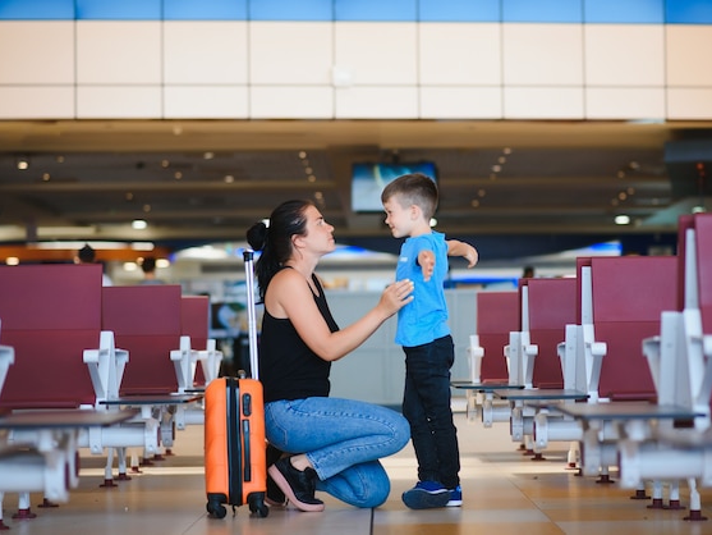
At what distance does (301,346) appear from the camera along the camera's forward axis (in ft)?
17.2

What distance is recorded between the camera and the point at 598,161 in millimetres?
21226

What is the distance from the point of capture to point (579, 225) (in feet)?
99.5

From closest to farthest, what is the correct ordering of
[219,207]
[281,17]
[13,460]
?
[13,460], [281,17], [219,207]

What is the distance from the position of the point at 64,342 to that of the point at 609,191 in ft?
66.5

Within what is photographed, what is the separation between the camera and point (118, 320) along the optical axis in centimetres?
805

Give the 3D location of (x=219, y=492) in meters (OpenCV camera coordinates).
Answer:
(-0.55, 0.91, 5.00)

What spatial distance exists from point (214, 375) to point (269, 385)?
4.10 m

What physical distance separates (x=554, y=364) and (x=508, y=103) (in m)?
9.65

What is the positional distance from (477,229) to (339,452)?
1010 inches

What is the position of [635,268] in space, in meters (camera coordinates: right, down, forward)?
(1.47, 0.00, 6.49)

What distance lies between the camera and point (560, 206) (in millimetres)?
27223

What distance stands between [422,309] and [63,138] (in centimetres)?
1478

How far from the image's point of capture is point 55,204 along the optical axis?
84.5 ft

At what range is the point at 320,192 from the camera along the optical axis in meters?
24.7

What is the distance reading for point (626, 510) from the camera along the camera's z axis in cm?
541

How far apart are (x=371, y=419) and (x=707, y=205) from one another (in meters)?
17.4

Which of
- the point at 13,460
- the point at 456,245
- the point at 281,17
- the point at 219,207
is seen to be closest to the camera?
the point at 13,460

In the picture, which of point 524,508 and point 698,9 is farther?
point 698,9

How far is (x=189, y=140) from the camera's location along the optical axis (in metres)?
19.0

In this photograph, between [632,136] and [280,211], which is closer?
[280,211]

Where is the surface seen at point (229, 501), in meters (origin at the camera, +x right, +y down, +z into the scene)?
(-0.51, 0.95, 5.02)

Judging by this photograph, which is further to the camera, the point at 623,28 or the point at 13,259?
the point at 13,259
